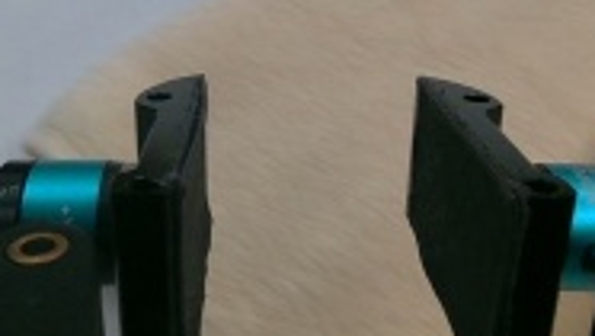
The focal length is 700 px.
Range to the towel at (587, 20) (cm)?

approximately 22.2 centimetres

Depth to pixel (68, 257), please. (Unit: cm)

approximately 6.7 centimetres

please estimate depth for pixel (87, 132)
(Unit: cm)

approximately 17.7 centimetres

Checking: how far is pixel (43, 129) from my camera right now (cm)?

approximately 17.5 centimetres

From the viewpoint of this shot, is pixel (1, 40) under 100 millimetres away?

nope

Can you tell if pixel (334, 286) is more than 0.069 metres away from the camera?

yep

